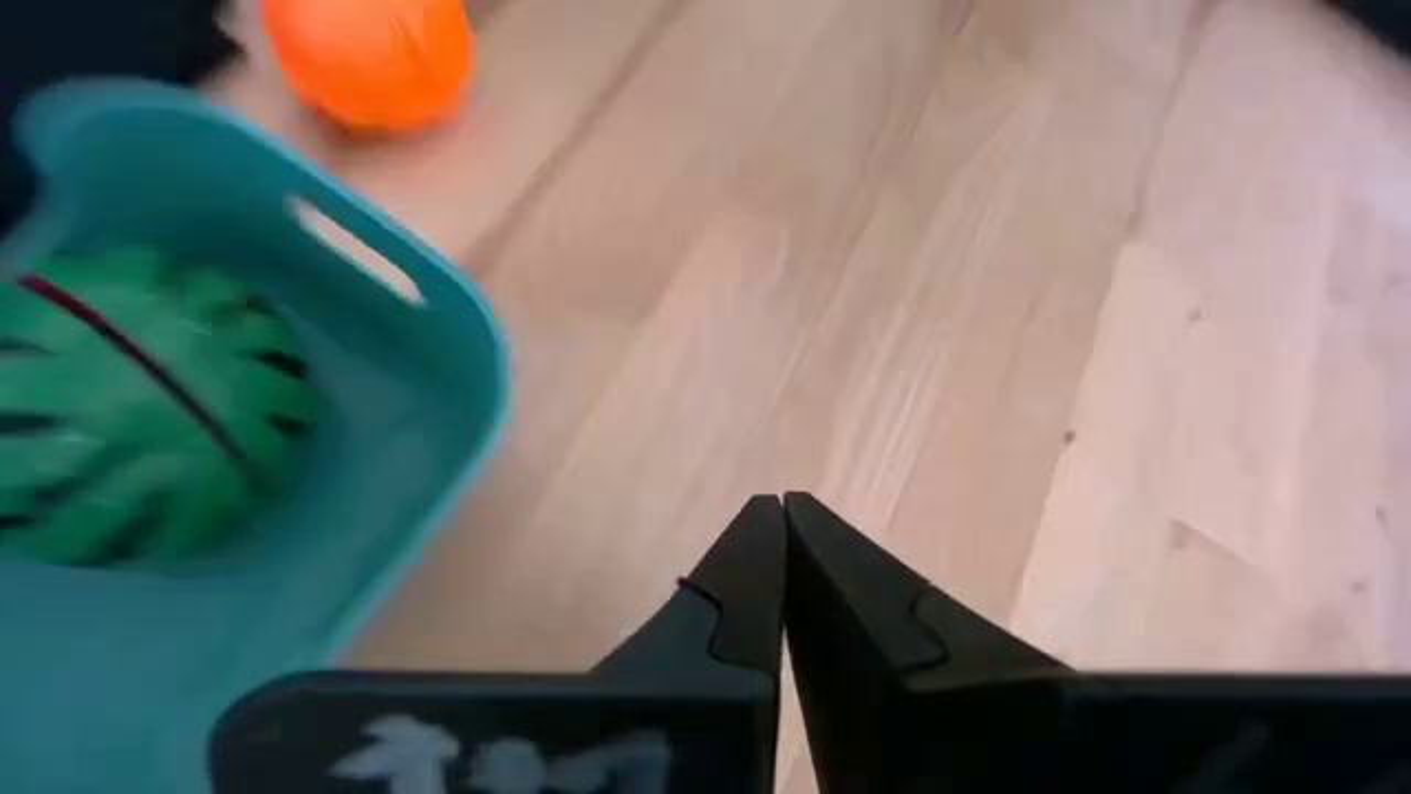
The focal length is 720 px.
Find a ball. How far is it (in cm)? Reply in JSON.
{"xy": [375, 56], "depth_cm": 18.4}
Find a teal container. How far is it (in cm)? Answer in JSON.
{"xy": [139, 647], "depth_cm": 15.7}
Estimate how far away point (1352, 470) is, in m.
0.264
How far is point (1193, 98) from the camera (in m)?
0.299
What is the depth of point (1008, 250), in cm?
25.1
